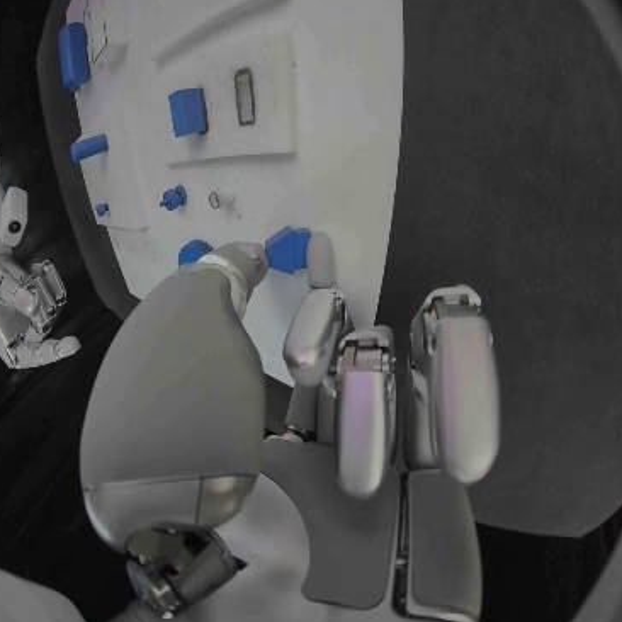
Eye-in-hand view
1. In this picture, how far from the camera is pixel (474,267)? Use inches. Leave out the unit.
4.2
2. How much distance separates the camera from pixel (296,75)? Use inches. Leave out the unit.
3.6
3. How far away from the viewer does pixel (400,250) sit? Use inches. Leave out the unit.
4.7
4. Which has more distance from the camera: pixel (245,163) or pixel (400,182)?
pixel (245,163)
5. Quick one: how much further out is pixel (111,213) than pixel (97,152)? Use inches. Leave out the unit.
2.4
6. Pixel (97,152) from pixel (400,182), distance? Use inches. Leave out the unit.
10.1
